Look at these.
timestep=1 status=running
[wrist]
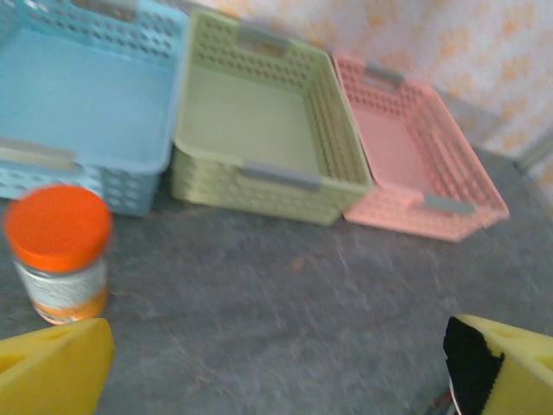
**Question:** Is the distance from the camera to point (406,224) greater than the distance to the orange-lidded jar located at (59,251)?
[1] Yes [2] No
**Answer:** 1

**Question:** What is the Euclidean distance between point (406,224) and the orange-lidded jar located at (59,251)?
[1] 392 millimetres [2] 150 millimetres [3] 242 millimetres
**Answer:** 1

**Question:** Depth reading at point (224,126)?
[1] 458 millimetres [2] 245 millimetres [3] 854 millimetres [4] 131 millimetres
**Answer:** 1

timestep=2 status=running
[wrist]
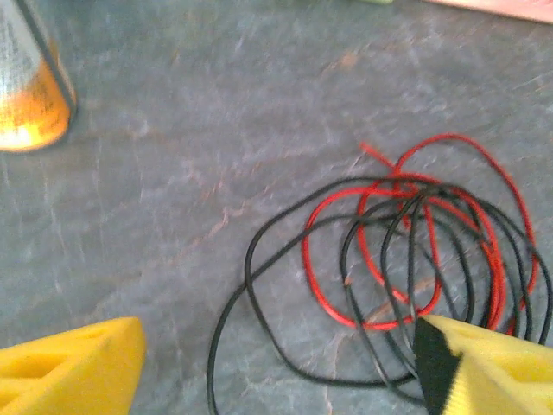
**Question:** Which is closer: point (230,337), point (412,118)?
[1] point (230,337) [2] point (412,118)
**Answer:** 1

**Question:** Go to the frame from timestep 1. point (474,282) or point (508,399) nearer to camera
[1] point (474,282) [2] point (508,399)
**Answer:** 2

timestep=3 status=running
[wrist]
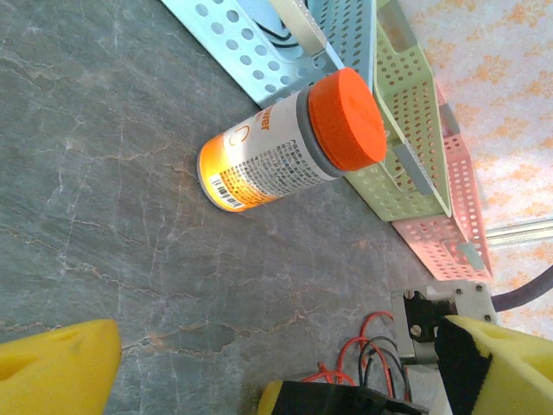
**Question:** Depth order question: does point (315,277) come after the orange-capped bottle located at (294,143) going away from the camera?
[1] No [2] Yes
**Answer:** 2

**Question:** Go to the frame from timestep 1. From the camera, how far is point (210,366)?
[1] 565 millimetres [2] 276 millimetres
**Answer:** 2

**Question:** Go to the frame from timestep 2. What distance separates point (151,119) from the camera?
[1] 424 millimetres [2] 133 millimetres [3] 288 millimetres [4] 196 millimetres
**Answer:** 4

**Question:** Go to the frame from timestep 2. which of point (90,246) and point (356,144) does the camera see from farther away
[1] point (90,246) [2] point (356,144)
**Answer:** 2

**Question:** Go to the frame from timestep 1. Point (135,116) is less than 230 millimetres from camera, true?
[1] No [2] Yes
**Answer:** 1

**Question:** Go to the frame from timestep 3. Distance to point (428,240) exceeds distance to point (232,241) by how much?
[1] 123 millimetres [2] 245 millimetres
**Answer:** 2

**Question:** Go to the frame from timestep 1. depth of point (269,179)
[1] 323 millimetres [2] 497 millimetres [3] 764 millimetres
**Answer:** 1

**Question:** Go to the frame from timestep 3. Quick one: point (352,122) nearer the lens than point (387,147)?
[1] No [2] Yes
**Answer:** 2

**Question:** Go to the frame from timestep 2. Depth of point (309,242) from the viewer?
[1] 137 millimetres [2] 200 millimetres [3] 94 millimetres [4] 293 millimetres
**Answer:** 2

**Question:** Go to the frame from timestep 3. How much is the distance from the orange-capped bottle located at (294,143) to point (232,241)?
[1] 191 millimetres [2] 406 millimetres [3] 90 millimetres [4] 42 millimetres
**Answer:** 3

